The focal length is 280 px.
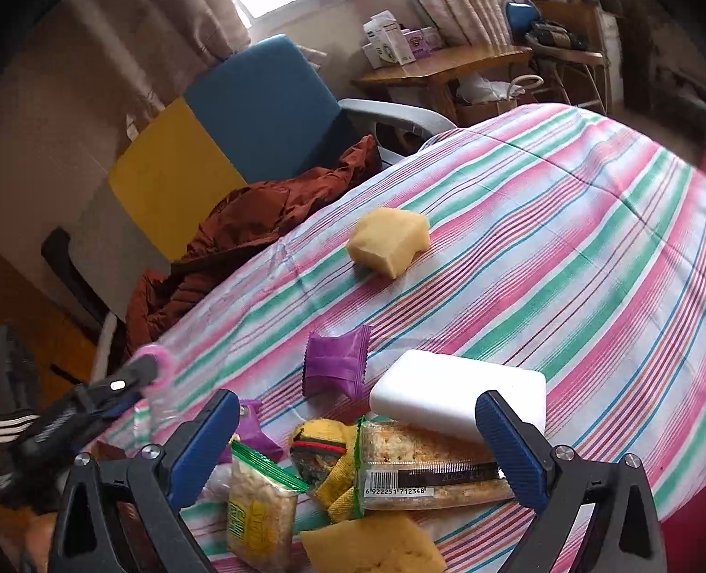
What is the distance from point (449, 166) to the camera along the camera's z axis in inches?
12.97

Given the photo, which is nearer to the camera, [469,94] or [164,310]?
[164,310]

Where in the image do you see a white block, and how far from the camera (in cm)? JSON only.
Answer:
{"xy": [455, 391], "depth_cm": 13.4}

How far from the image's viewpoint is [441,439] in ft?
0.432

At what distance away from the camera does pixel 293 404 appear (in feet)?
0.741

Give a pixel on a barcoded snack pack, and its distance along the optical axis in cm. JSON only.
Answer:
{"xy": [427, 474], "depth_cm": 11.9}

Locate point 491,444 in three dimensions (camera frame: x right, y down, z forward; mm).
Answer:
(52, 58, 85)

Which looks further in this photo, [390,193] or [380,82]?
[380,82]

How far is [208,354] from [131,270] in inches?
31.31

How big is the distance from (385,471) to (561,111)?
0.562 m

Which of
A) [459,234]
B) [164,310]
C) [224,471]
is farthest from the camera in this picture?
[164,310]

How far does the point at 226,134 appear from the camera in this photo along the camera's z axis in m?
0.706

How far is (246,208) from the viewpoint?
18.73 inches

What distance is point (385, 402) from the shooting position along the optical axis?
0.144 meters

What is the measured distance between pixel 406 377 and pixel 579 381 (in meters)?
0.121

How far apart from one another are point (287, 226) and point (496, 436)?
1.312ft

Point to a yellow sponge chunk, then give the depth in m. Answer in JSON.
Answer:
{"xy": [388, 240], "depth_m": 0.243}

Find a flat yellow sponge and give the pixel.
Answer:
[372,552]

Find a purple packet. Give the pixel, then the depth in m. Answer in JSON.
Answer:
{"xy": [338, 361], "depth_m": 0.201}

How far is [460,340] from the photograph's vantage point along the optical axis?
0.197 meters

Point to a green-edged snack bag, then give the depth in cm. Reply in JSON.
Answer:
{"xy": [261, 506], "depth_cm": 13.2}

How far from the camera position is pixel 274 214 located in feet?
1.604

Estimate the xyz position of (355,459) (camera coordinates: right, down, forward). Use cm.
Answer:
(0.1, 9.8, 14.0)
